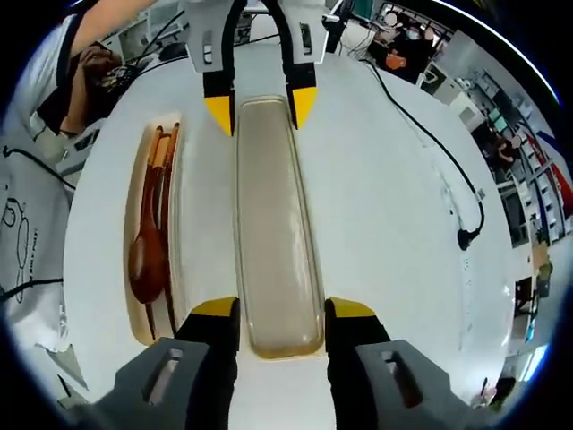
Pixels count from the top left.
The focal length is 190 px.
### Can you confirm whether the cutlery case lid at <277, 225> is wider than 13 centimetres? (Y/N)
N.

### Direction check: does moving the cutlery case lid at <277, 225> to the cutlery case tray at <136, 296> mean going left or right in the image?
Left.

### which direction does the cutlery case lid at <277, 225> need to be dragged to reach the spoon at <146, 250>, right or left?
Left.

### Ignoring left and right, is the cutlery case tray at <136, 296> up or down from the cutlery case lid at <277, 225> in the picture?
Down.

